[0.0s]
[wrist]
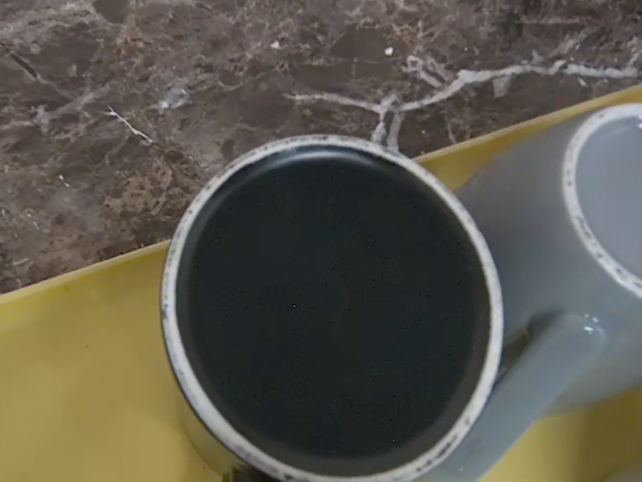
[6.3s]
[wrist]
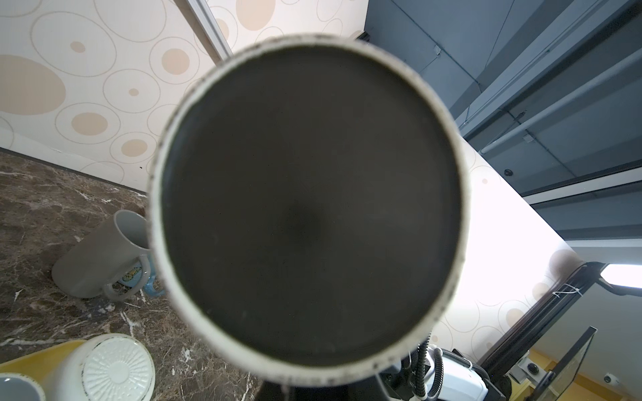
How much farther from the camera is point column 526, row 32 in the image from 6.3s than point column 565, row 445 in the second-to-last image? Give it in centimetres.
177.1
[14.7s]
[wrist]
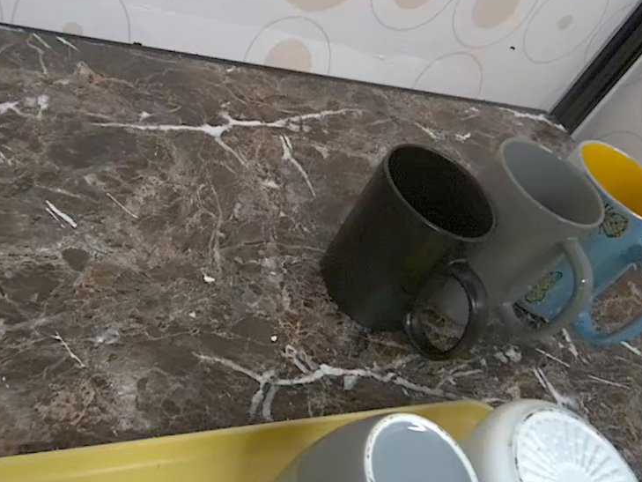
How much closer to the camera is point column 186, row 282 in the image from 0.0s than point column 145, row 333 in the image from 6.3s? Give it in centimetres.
26.5
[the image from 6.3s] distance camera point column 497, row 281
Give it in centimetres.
69.3
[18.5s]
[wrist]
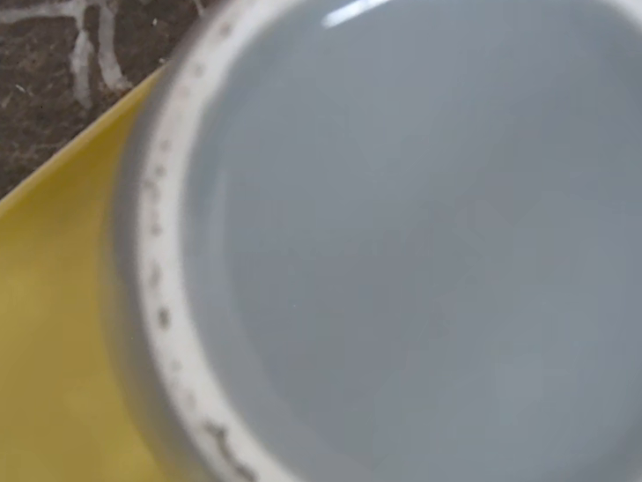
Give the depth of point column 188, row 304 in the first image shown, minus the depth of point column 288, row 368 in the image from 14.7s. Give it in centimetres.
-24.2
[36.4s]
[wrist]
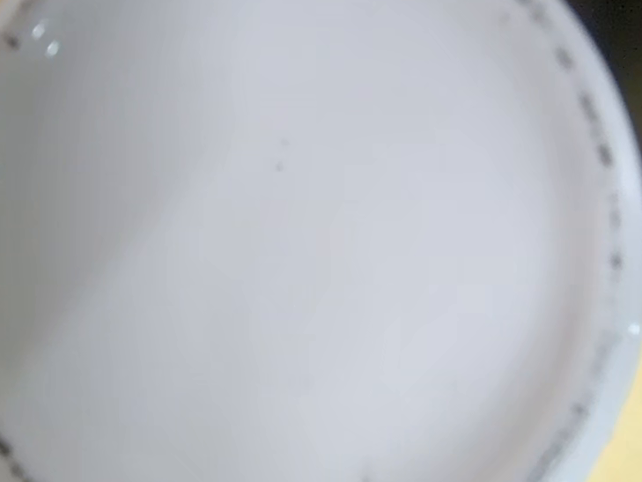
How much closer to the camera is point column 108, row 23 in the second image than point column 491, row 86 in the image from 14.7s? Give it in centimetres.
40.0
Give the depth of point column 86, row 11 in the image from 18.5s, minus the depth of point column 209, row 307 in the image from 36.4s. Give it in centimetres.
9.0
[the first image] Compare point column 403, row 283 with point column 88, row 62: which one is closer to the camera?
point column 403, row 283
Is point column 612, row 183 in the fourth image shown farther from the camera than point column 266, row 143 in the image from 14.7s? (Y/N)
N
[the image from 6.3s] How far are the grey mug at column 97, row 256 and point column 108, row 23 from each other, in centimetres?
37.2
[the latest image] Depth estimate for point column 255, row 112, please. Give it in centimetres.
6.3
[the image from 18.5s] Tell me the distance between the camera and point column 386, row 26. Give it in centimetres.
5.0
